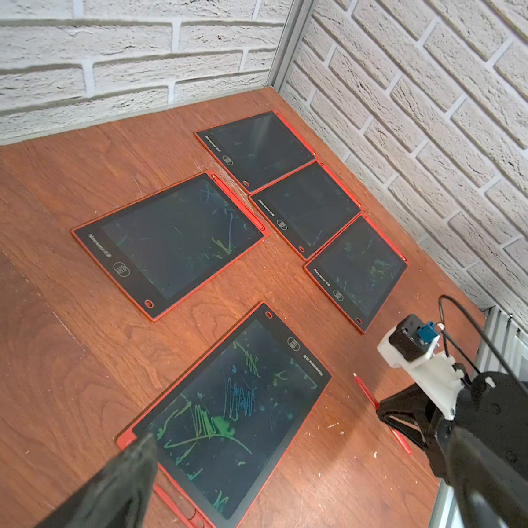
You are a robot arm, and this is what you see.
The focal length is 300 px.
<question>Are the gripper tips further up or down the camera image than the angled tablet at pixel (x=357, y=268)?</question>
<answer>down</answer>
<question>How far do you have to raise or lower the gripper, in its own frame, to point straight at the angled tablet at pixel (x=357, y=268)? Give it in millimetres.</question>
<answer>147 mm down</answer>
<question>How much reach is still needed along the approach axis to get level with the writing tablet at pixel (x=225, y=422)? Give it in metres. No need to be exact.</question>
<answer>around 0.16 m</answer>
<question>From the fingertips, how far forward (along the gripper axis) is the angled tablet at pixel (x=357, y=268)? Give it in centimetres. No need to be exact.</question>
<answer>around 41 cm</answer>
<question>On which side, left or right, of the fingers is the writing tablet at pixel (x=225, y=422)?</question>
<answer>left</answer>
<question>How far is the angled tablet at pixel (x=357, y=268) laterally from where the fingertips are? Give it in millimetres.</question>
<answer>93 mm right</answer>
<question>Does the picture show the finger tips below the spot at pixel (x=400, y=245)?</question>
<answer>yes</answer>
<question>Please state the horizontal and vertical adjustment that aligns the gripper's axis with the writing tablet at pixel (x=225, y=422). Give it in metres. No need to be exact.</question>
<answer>0.09 m left / 0.20 m down</answer>
